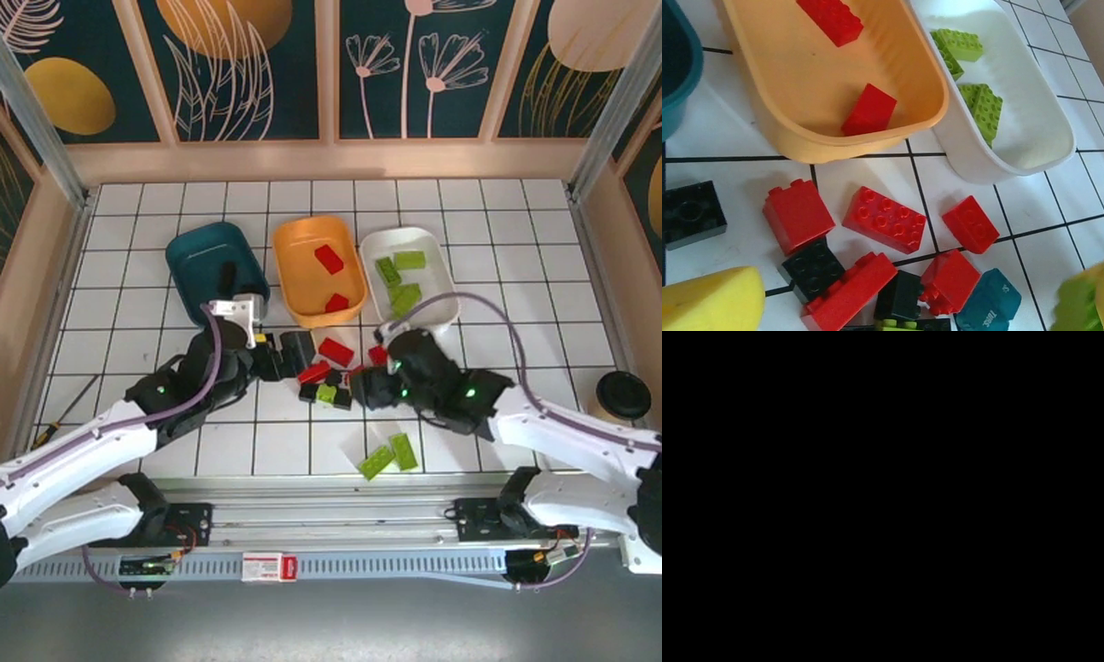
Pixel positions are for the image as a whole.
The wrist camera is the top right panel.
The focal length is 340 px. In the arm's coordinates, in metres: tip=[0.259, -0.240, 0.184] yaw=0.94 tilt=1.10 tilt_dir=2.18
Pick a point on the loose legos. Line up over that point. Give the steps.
Loose legos: pixel (885, 220)
Going straight down, the gripper lands at: (786, 328)
Offset right in the image ≈ 0.055 m
Offset up in the image ≈ 0.080 m
Image right, in the arm's axes = (cos(yaw), sin(yaw)) = (cos(0.94), sin(0.94)) = (0.590, 0.808)
Image up, in the arm's axes = (-sin(yaw), cos(yaw)) = (-0.808, 0.590)
Move = offset right × image right + offset up × image up = 0.055 × (0.590, 0.808) + 0.080 × (-0.808, 0.590) = (-0.032, 0.092) m
Goal = tip + move = (0.259, -0.240) + (-0.032, 0.092) = (0.227, -0.148) m
Length of the move = √((-0.032)² + 0.092²) = 0.097 m
Lined up to begin with (within 0.02 m)? 0.097 ≥ 0.02, so no
